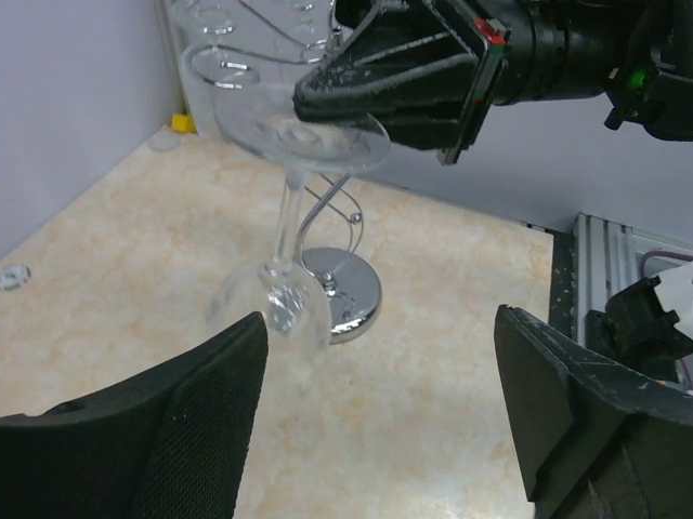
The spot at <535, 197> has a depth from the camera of 78 cm.
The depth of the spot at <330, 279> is 62 cm.
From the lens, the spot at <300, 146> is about 19 cm away.
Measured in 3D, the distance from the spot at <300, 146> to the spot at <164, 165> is 67 cm.
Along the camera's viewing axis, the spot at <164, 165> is 79 cm out.
